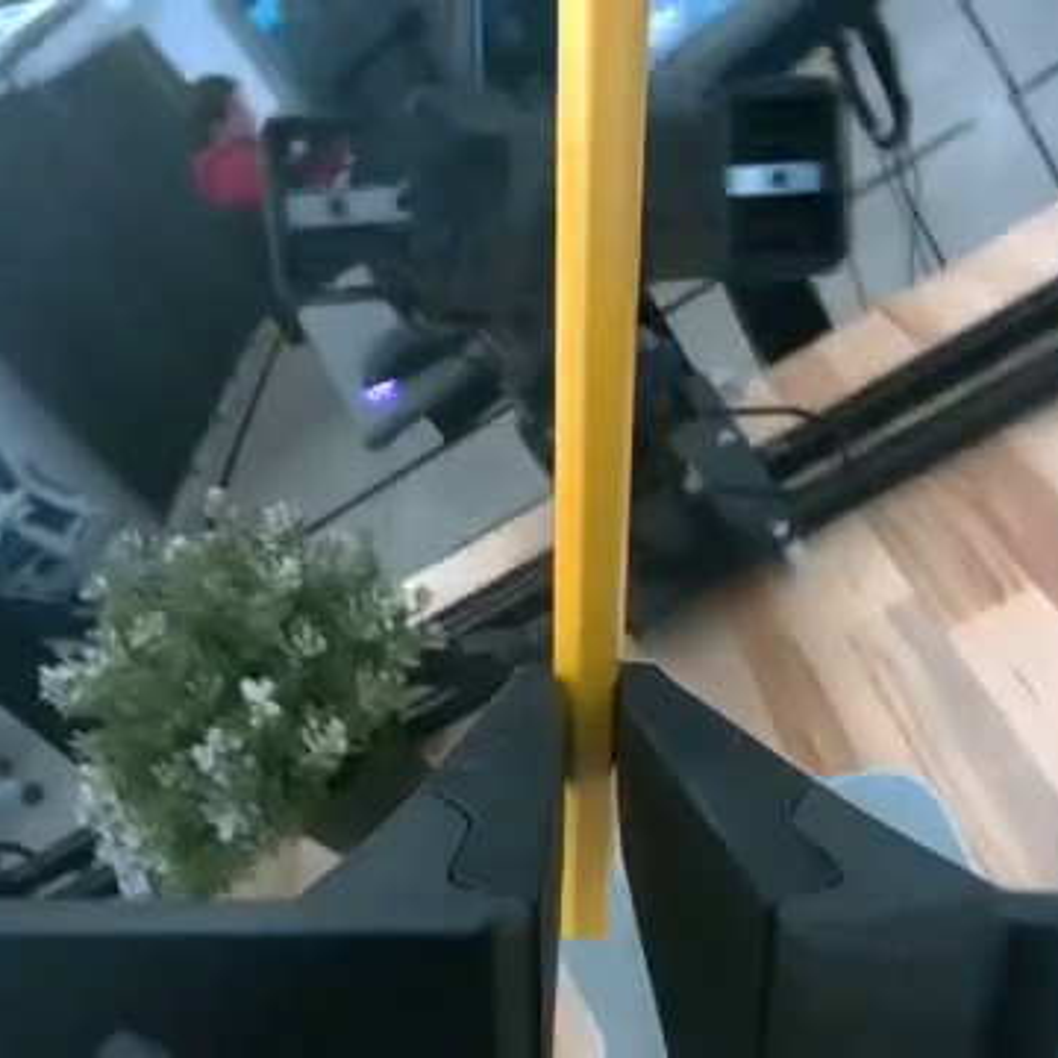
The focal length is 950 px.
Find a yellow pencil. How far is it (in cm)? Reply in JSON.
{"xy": [601, 354], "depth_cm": 8.6}
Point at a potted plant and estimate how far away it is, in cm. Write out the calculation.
Location: (242, 677)
Endpoints: (89, 813), (344, 536)
Apparent size = √((344 - 89)² + (813 - 536)²) = 377 px
Physical size ≈ 17.0 cm
Distance from the camera = focal length × physical size / apparent size = 950 × 17.0 / 377 = 42.8 cm
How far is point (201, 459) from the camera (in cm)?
387.7
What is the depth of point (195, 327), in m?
3.947
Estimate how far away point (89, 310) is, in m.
3.715
